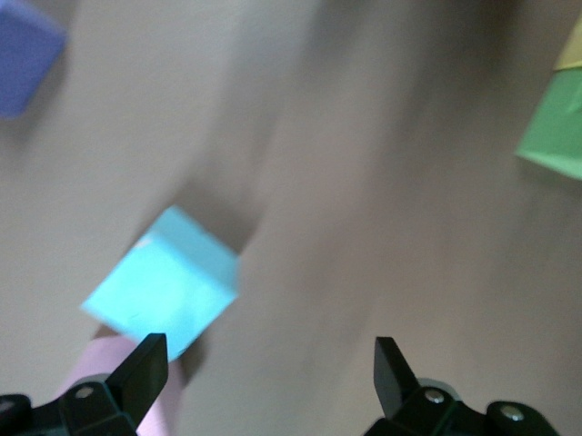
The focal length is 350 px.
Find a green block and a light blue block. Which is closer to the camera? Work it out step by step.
Green block: pixel (556, 126), depth ≈ 23.7 cm
Light blue block: pixel (164, 282), depth ≈ 19.6 cm
Depths: 19.6 < 23.7
Answer: light blue block
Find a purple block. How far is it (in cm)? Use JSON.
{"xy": [23, 54], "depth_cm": 18.6}
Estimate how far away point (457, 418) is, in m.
0.099
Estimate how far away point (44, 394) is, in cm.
27.4
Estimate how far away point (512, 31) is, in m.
0.238
